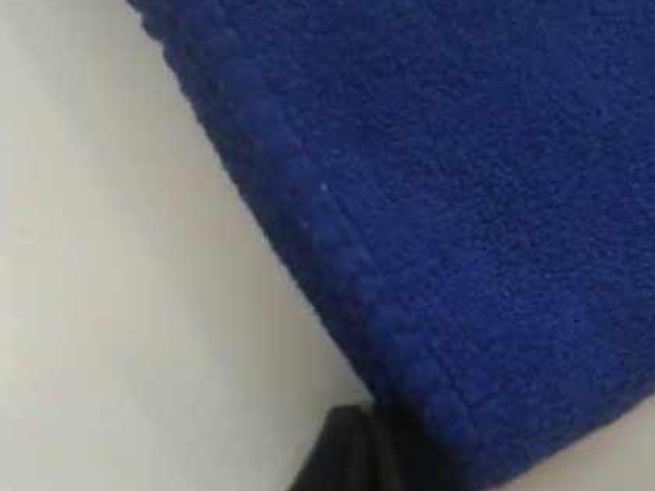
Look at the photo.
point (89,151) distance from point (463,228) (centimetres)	6
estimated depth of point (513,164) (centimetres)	11
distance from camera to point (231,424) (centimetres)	12
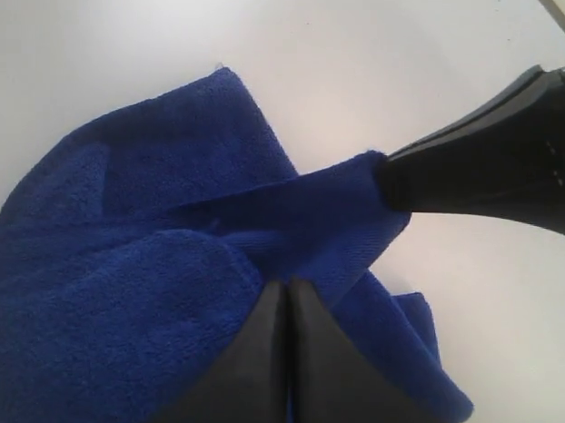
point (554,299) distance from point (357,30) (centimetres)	25
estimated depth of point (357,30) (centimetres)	34
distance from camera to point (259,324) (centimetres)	9
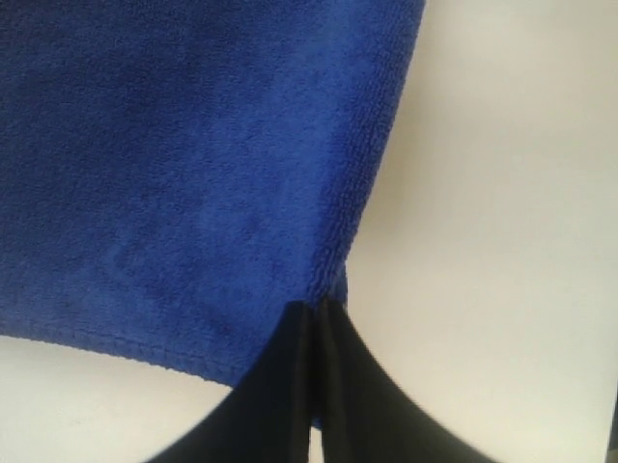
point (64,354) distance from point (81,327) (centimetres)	3
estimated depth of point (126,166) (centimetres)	16
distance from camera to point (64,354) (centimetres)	17
